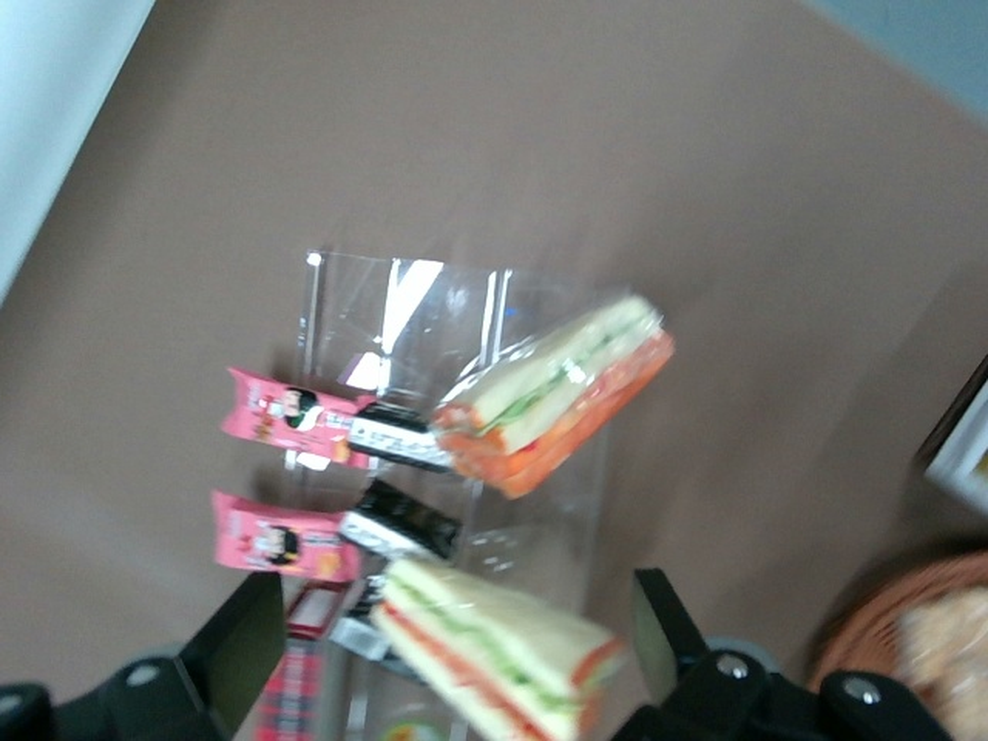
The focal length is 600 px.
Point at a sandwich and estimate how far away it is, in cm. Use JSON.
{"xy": [522, 667], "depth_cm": 29.1}
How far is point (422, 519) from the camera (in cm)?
40.2
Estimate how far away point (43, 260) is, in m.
0.517
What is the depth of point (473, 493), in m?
0.520
